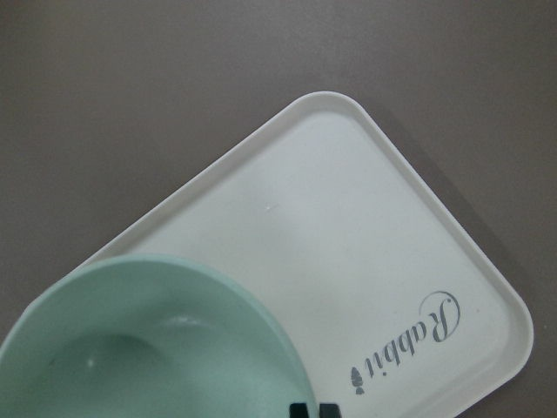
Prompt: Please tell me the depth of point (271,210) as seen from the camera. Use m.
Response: roughly 0.285 meters

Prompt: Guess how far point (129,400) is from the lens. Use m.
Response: roughly 0.214 meters

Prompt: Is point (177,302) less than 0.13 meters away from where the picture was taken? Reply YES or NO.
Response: NO

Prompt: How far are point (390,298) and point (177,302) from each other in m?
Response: roughly 0.137 meters

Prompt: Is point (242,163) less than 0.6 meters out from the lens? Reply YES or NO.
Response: YES

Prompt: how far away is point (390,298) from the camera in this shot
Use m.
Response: roughly 0.265 meters

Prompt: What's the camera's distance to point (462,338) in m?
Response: roughly 0.254 meters

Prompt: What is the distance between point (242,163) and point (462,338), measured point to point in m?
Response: roughly 0.187 meters

